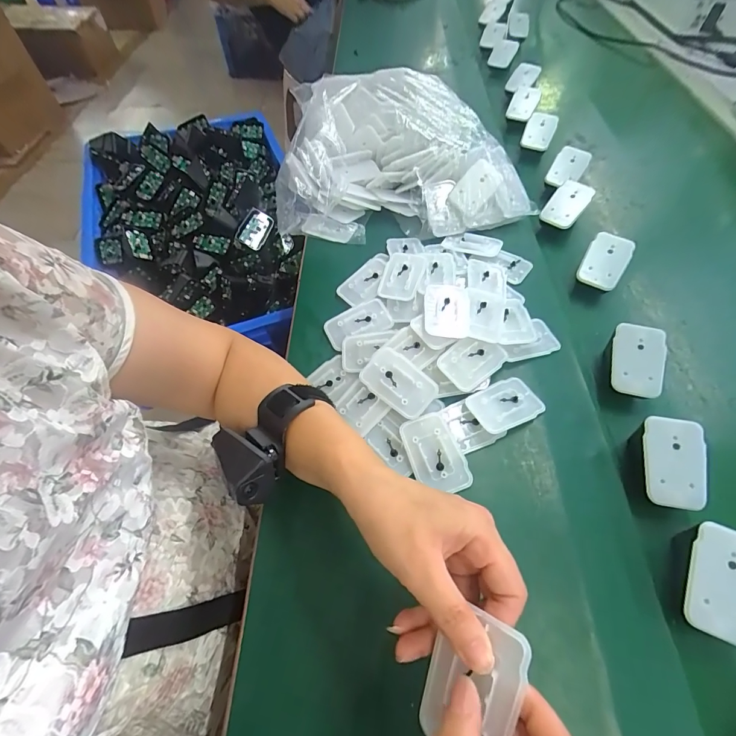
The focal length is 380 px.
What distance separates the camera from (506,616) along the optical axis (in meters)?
0.192

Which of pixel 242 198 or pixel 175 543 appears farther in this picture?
pixel 242 198

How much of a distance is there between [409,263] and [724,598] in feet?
1.227

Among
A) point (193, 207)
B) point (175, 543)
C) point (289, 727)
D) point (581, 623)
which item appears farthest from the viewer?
point (193, 207)

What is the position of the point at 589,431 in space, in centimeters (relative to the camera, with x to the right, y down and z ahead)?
(19.4, 5.5, 32.9)

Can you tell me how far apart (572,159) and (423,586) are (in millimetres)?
555

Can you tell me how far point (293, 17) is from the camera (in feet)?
3.326

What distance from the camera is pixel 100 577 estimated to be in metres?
0.217

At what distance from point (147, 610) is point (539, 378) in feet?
1.244

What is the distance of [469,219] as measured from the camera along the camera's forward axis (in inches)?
18.38

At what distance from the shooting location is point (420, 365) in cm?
36.1

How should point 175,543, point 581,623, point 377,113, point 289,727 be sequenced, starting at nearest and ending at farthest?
point 289,727
point 581,623
point 175,543
point 377,113

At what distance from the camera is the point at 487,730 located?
0.182m

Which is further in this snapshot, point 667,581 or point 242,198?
point 242,198

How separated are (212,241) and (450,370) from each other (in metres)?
0.500

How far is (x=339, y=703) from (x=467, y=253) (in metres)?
0.438

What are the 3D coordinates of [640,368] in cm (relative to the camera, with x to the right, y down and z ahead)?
(24.8, 0.0, 34.1)

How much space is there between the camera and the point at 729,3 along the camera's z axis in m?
0.704

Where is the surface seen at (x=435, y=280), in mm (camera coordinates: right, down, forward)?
(74, -97, 416)

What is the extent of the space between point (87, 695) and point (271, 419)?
168mm

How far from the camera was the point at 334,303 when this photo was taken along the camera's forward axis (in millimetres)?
431

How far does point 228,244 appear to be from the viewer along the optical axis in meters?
0.646

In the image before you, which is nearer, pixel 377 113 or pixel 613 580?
pixel 613 580
